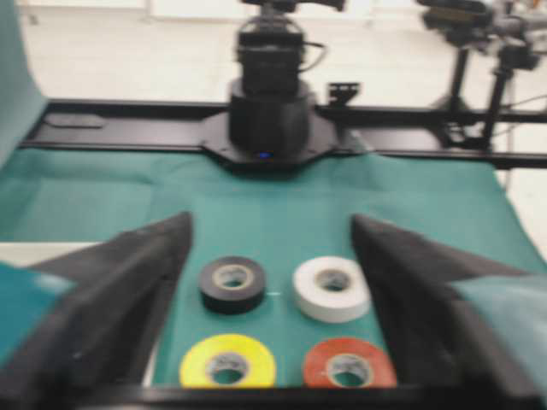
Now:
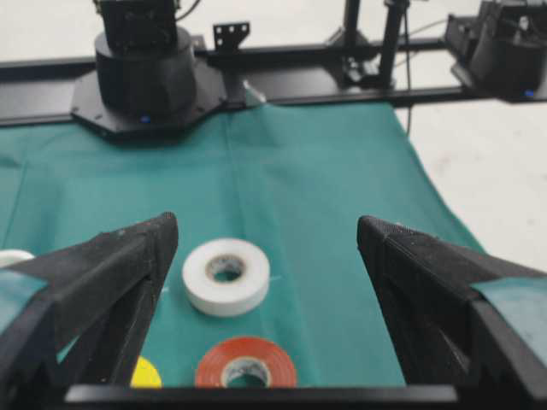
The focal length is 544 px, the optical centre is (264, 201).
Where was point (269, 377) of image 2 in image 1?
[371, 374]
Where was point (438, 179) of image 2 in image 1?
hidden
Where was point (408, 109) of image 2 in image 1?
[508, 171]
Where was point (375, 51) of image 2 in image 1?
[477, 118]
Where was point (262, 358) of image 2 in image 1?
[365, 357]
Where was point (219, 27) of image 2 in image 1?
[334, 85]
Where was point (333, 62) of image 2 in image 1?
[436, 125]
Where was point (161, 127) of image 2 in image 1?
[278, 163]
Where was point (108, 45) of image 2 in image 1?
[239, 89]
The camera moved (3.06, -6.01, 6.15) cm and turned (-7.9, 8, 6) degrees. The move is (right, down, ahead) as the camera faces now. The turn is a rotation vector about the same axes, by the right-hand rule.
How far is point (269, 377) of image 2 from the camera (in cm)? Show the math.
In image 1: (371, 374)
Lens distortion: small
With the camera's turn undone = (371, 374) rotated by (7.9, -8, -6) degrees = (304, 284)
Parallax in y = 284 - 377 = -93 px
Pixels from centre = 284 - 201 = 83 px
Depth = (focal length · move down - pixels from centre · move ahead) / parallax = (544 · (-6.01) - 83 · 6.15) / (-93) = (-3269.44 - 510.45) / (-93) = -3779.89 / (-93) = 40.6 cm
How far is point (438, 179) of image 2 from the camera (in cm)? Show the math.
In image 1: hidden, so can't triangulate
Estimated depth ≈ 180.9 cm
